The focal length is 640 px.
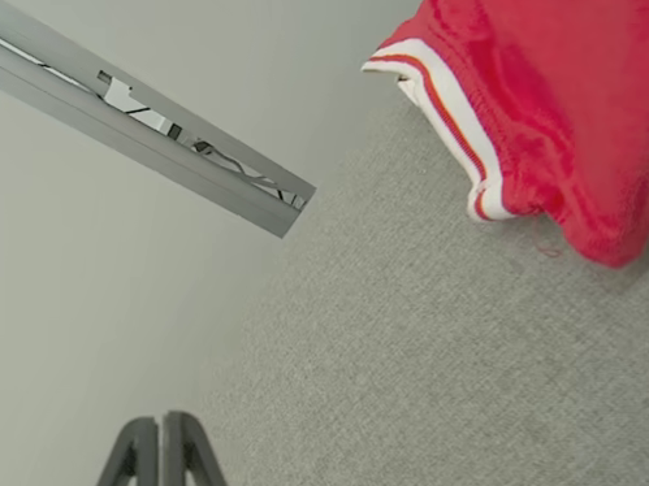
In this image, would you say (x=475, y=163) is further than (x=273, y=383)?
No

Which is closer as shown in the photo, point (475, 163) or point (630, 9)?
point (630, 9)

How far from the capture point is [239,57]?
0.682 meters

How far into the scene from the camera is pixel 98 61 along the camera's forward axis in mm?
647

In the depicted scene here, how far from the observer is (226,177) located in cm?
72.3

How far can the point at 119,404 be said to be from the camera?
78.1 cm

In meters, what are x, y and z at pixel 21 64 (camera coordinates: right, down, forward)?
(-0.297, -0.182, 0.628)

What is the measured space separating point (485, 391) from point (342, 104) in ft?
1.786

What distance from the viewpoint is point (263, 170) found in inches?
28.75

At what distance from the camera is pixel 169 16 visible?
650 mm

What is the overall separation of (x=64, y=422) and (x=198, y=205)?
33.9cm

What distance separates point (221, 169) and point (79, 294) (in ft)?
0.713

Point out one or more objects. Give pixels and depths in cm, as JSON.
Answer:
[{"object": "garment", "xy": [598, 29], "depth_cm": 20.7}]

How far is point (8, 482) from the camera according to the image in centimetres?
78.0

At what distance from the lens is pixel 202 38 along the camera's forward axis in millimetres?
665

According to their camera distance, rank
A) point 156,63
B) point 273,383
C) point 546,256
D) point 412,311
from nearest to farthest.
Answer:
point 546,256, point 412,311, point 273,383, point 156,63

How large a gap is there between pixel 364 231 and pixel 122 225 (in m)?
0.443

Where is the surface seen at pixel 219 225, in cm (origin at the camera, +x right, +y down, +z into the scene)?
(-11.8, -2.2, 74.0)
